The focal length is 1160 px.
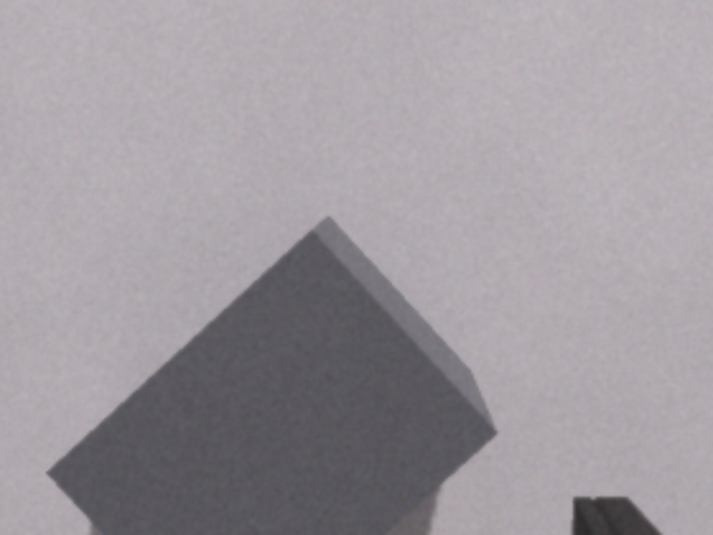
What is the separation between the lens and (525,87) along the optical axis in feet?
0.680

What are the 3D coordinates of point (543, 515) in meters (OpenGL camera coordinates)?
(0.034, -0.045, -0.214)

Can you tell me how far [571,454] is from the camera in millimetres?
213

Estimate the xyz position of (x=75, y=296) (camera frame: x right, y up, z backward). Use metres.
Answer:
(-0.051, -0.005, -0.212)

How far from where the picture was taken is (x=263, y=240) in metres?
0.211

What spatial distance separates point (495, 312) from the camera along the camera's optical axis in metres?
0.211

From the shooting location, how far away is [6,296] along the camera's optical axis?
0.213 m

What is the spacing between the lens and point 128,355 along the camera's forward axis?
0.699ft

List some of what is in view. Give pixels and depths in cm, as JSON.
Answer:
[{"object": "block", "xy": [278, 444], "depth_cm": 16.2}]

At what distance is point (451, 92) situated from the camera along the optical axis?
208 millimetres

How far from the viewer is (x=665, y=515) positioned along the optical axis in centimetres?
21.3
